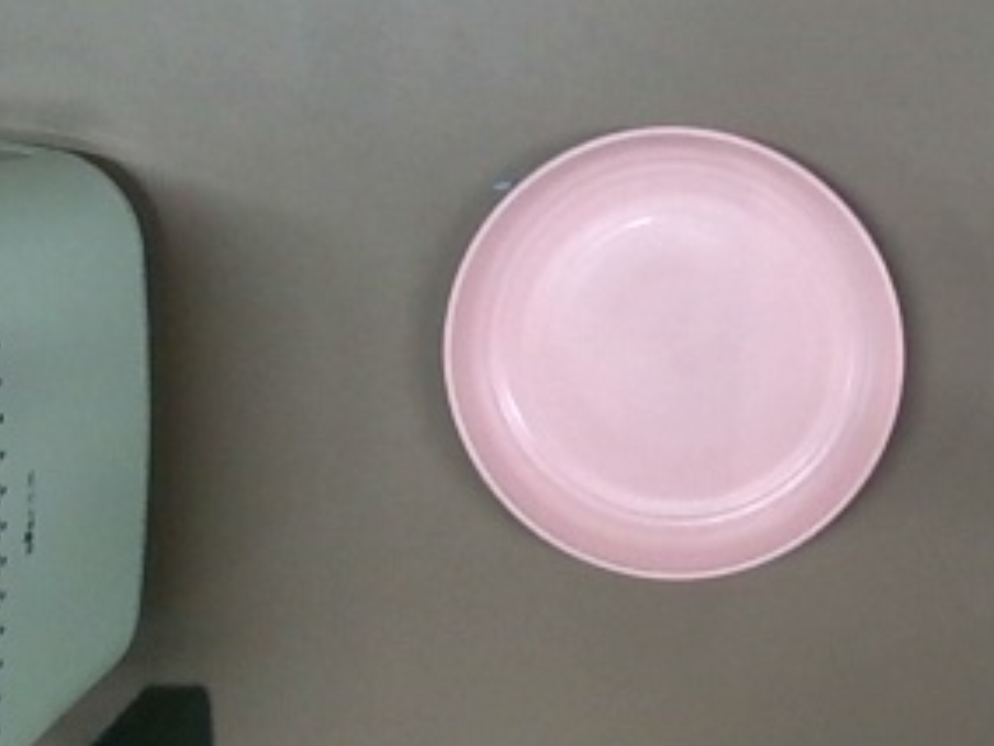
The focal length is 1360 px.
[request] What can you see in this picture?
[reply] A round, empty piece of tableware in pink sits on a plain grey-brown surface, with part of a pale green object with small dark holes at the left edge.
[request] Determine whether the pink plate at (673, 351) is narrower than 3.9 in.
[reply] no
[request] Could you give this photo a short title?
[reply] Pink Dish on a Plain Surface
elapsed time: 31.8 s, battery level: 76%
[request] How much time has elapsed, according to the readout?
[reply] 31.8 s
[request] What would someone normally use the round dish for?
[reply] It is normally used for holding or serving food.
